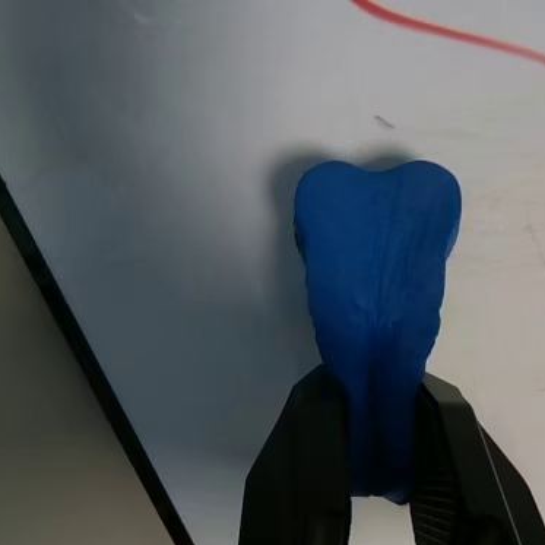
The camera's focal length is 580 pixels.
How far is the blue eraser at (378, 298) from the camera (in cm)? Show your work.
Actual span ≈ 7.1 cm
Opposite edges: (378, 171), (378, 494)
Span in pixels = 494 − 171 = 323 px
Depth = focal length × actual span ÷ span in pixels = 580 × 7.1 ÷ 323 = 12.7 cm
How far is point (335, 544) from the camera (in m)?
0.085
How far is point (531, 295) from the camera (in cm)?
15.4
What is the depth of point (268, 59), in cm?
13.6
